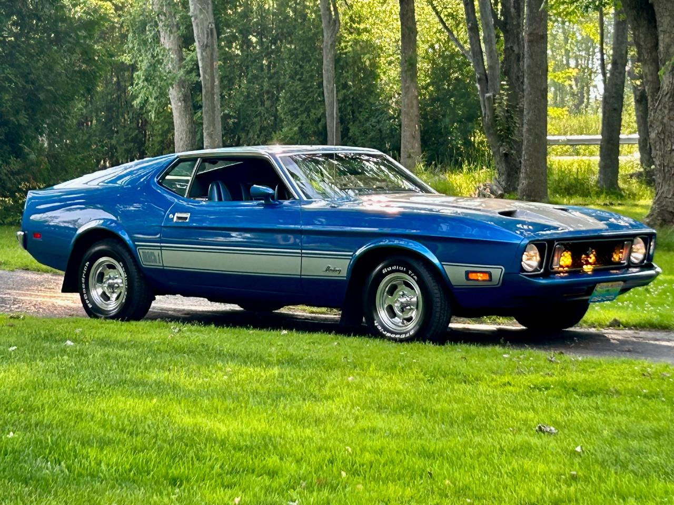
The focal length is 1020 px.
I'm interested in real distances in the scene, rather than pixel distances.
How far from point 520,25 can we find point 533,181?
311 inches

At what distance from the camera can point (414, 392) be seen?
5941 millimetres

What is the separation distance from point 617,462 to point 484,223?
134 inches

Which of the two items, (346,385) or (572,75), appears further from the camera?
(572,75)

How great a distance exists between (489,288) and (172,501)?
14.0ft

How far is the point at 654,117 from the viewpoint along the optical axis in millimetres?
16281

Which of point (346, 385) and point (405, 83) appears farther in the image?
point (405, 83)

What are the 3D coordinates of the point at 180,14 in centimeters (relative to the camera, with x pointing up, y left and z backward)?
(736, 482, -3139)

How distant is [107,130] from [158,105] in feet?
29.7

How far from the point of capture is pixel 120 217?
9.73 m

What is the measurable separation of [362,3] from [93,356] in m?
37.9

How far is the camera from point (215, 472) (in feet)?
14.0

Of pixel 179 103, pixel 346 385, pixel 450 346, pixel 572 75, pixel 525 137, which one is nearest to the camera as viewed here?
pixel 346 385

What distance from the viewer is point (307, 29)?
40.1m

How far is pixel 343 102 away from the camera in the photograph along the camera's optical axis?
3847 centimetres

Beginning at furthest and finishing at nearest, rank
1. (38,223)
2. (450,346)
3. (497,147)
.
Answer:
(497,147), (38,223), (450,346)

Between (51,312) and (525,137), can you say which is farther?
(525,137)

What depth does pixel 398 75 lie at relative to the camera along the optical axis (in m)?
40.9

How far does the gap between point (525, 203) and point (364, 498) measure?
5.08 meters

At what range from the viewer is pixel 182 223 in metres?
9.33

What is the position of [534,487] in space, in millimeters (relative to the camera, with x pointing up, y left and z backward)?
(-955, -803, -4129)

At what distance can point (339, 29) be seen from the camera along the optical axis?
1506 inches

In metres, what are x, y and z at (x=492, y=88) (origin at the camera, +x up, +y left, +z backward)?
(3.60, -3.39, -22.23)
